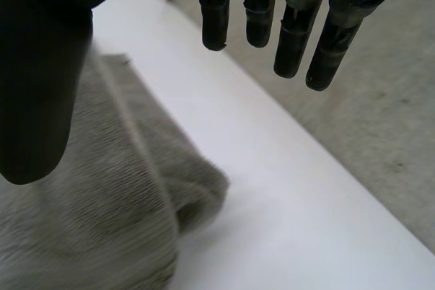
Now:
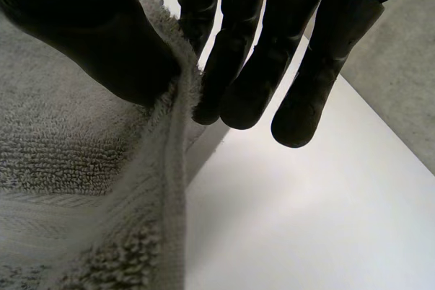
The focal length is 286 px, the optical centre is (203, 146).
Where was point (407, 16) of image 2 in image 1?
[354, 74]
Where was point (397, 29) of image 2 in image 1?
[347, 86]
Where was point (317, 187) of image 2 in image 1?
[291, 262]
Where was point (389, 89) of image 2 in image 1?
[348, 140]
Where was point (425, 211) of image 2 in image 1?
[397, 265]
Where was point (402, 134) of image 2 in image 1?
[366, 182]
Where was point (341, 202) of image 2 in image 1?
[317, 274]
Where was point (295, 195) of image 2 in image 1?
[269, 276]
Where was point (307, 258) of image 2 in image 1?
out of view
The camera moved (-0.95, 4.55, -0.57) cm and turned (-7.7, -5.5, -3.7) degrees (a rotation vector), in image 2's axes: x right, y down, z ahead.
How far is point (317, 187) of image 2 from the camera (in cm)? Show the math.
Same point in image 1: (291, 262)
Lens distortion: small
Corrected for the turn = (291, 262) rotated by (7.7, 5.5, 3.7) degrees = (311, 228)
Disparity in y = 228 − 187 = 41 px
Pixels from centre = 228 − 146 = 82 px
Depth = (focal length × move down − pixels from centre × move ahead) / disparity = (286 × 4.55 − 82 × (-0.57)) / 41 = (1301.3 − (-46.74)) / 41 = 1348.04 / 41 = 32.9 cm
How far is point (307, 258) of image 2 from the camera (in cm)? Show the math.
Same point in image 1: out of view, so can't triangulate
Depth by eye ≈ 25.0 cm
